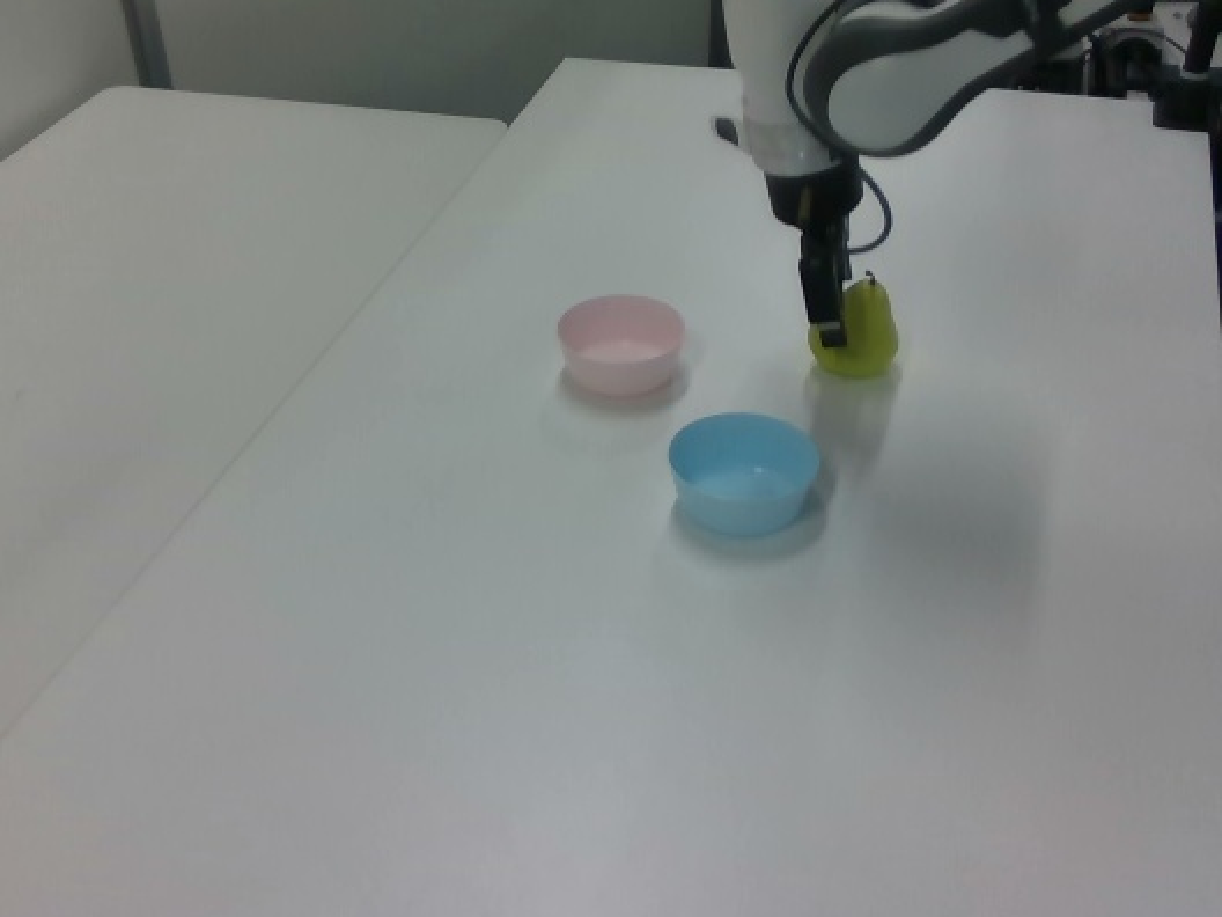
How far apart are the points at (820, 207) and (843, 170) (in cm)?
3.4
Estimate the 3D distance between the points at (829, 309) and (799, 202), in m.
0.092
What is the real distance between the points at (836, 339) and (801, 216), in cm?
11.5
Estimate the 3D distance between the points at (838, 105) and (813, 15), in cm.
10.5
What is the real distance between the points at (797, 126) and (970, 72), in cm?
17.3
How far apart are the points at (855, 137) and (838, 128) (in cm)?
1.3
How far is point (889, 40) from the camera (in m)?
0.927
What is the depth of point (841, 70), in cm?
94.5
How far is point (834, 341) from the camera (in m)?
1.192
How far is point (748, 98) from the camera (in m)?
1.090
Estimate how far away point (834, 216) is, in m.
1.135
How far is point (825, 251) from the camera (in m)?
1.152
